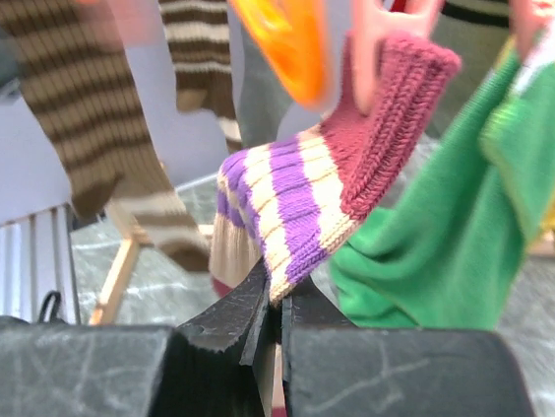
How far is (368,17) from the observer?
0.352 feet

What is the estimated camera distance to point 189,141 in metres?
0.599

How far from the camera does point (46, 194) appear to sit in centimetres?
57.4

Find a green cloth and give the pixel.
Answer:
(436, 243)

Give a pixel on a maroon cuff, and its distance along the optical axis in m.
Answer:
(397,119), 0.090 m

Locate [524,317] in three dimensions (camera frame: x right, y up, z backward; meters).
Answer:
(0.280, -0.124, -0.419)

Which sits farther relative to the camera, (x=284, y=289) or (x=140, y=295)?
(x=140, y=295)

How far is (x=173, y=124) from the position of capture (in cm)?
57.1

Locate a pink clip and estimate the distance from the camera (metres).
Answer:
[365,51], 0.112 metres

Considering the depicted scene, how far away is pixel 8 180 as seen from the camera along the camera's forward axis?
21.11 inches

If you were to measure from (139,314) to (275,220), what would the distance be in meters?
0.406

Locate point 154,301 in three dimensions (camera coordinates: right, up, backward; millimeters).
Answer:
(-148, -112, -475)

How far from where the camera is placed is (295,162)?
132 millimetres

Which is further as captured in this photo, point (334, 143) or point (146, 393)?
point (334, 143)

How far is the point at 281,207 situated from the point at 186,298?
39.2cm

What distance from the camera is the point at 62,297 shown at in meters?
0.486

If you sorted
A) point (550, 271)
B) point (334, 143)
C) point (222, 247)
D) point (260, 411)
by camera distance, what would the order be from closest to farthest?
point (260, 411) → point (334, 143) → point (222, 247) → point (550, 271)

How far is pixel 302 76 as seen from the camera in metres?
0.141

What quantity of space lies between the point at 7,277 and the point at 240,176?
20.22 inches

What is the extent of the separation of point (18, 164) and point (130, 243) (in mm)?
188
